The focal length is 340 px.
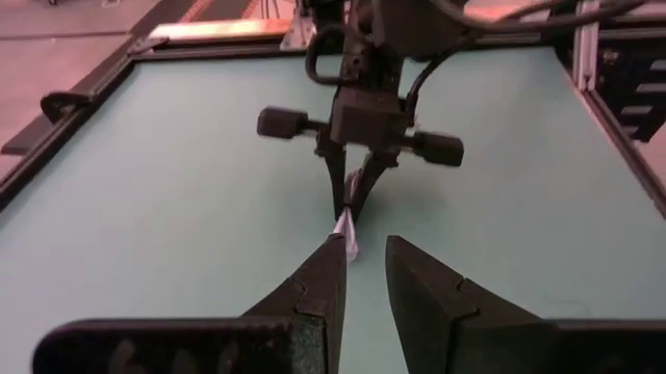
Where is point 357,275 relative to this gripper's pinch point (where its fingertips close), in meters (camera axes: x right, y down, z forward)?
(0.009, 0.058, 0.191)

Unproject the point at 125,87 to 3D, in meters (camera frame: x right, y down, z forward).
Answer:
(-0.356, -0.173, 0.564)

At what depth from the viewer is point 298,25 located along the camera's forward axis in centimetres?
59.9

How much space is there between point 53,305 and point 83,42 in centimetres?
326.3

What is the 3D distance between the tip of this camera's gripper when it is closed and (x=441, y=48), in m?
0.17

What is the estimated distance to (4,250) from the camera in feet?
1.18

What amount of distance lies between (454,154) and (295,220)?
0.17 metres

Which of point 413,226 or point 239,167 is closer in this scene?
point 413,226

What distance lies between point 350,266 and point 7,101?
2.96 metres

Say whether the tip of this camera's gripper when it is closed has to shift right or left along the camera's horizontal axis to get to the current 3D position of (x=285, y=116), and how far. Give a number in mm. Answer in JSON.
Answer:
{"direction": "left", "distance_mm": 55}

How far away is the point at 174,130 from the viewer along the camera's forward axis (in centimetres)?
47.2

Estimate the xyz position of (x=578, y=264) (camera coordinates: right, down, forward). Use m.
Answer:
(0.210, 0.064, 0.289)

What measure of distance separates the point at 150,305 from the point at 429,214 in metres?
0.28

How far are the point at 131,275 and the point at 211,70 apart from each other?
0.38 metres

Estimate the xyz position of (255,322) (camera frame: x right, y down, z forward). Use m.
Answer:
(-0.008, 0.014, 0.035)

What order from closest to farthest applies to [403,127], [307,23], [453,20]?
[453,20] → [403,127] → [307,23]

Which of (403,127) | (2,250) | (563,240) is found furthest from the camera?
(2,250)

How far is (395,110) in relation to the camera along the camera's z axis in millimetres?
241

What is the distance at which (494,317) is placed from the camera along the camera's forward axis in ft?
0.19

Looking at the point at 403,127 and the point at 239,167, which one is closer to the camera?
the point at 403,127

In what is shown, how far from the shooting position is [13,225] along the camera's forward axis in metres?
0.38

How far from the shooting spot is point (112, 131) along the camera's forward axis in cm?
48.7

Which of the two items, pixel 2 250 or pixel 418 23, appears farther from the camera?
pixel 2 250

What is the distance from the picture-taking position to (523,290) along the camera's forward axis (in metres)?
0.28

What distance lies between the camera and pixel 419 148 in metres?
0.30

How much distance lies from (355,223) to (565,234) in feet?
0.64

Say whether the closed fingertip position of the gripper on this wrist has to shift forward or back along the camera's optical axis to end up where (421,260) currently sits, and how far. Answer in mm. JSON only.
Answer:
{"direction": "back", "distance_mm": 25}
